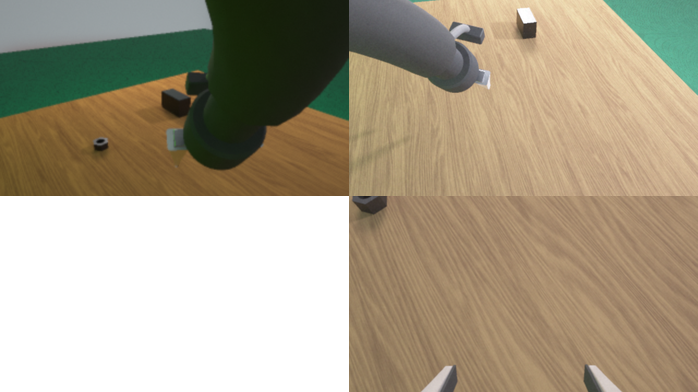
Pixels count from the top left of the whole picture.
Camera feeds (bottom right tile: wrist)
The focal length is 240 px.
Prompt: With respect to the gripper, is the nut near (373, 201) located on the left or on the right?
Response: Left.

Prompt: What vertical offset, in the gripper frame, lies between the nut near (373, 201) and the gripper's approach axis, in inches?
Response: Nudge it 4.0 in up.

